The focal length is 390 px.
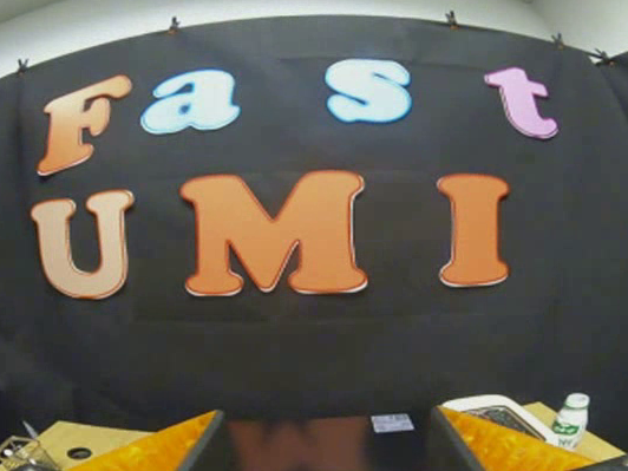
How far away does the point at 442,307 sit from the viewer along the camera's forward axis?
0.904 m

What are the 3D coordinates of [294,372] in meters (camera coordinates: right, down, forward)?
(-0.050, 0.380, 0.886)

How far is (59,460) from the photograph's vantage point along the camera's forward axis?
0.624m

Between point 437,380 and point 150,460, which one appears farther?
point 437,380

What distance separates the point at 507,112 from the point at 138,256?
3.688 ft

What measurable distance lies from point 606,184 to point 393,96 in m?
0.735

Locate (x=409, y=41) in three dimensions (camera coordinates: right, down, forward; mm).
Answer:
(274, -682, 1009)

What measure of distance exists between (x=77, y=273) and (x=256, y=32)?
3.090 feet

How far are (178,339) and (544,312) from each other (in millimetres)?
982

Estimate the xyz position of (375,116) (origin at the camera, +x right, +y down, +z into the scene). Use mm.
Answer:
(160, -367, 977)

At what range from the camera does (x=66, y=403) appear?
0.887 metres

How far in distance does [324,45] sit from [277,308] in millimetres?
856

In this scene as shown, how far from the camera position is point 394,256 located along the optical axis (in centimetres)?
92.0

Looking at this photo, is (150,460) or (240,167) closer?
(150,460)

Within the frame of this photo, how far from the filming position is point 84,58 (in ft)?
3.345

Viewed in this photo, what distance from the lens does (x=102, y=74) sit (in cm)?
100.3

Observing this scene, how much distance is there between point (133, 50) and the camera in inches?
40.16

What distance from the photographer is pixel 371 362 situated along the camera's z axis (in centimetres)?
88.8

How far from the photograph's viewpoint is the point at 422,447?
1.541 ft

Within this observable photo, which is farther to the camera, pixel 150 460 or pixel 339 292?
pixel 339 292

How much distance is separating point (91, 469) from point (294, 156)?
927 mm
